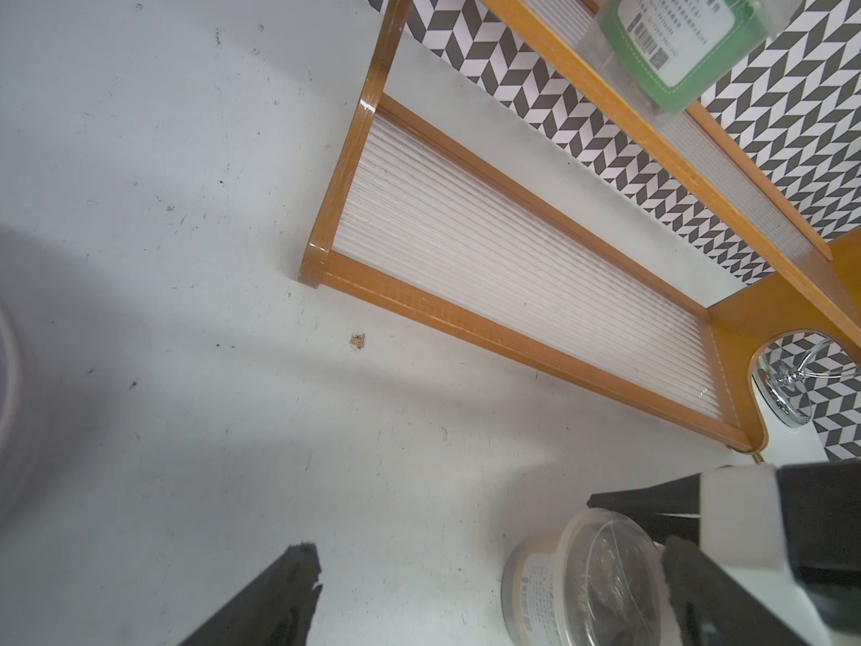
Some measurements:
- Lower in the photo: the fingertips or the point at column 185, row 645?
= The point at column 185, row 645
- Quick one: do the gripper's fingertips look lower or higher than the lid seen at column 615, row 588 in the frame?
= Higher
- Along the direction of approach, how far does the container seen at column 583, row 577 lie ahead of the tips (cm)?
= 5.1
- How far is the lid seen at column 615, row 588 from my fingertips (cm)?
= 13.7
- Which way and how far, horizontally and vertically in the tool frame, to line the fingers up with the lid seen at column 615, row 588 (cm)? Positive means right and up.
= [7.3, -10.2]
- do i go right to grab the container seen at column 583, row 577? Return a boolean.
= True
